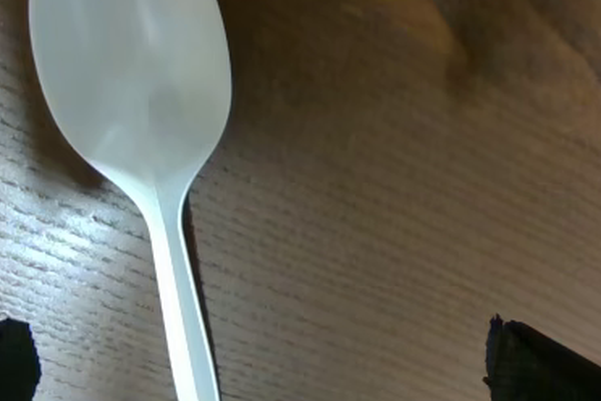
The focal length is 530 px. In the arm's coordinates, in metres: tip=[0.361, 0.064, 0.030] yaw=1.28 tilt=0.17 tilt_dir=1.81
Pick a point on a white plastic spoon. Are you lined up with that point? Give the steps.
White plastic spoon: pixel (128, 36)
Going straight down, the gripper lands at: (228, 238)
Gap right in the picture ≈ -0.021 m
Gap up in the picture ≈ 0.051 m
Picture right, in the arm's axes = (cos(yaw), sin(yaw)) = (cos(1.28), sin(1.28)) = (0.287, 0.958)
Picture up, in the arm's axes = (-sin(yaw), cos(yaw)) = (-0.958, 0.287)
Move = gap right × picture right + gap up × picture up = -0.021 × (0.287, 0.958) + 0.051 × (-0.958, 0.287) = (-0.055, -0.005) m
Goal = tip + move = (0.361, 0.064) + (-0.055, -0.005) = (0.306, 0.059) m
Distance to move = √((-0.055)² + (-0.005)²) = 0.055 m
Lined up (within 0.02 m)? 0.055 ≥ 0.02, so no
